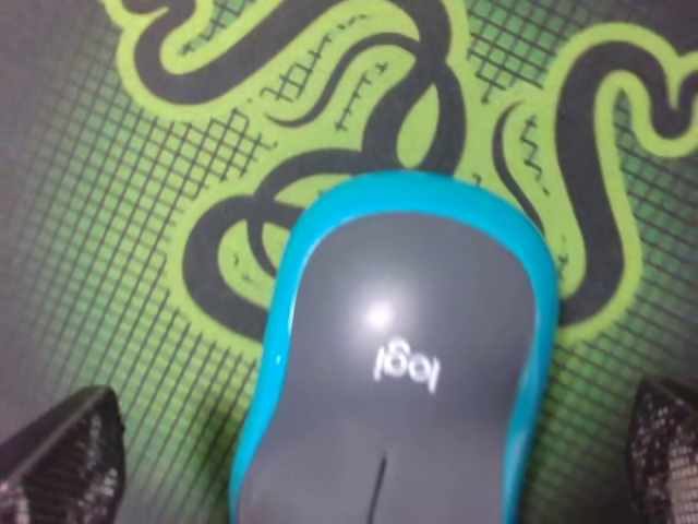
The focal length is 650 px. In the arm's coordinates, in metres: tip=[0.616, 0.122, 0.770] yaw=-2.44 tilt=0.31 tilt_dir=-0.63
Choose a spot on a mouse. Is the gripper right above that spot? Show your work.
Mouse: pixel (402, 370)
Spot straight below the gripper: (372, 431)
Gap right in the picture ~ 0.006 m
Gap up in the picture ~ 0.012 m
Picture right, in the arm's axes = (cos(yaw), sin(yaw)) = (cos(-2.44), sin(-2.44)) = (-0.764, -0.645)
Picture up, in the arm's axes = (-sin(yaw), cos(yaw)) = (0.645, -0.764)
Move = gap right * picture right + gap up * picture up = 0.006 * (-0.764, -0.645) + 0.012 * (0.645, -0.764) = (0.003, -0.013) m
Target = tip + move = (0.616, 0.122) + (0.003, -0.013) = (0.619, 0.109) m
Length of the move = sqrt(0.003**2 + (-0.013)**2) = 0.013 m
Lined up (within 0.02 m)? 0.013 < 0.02, so yes
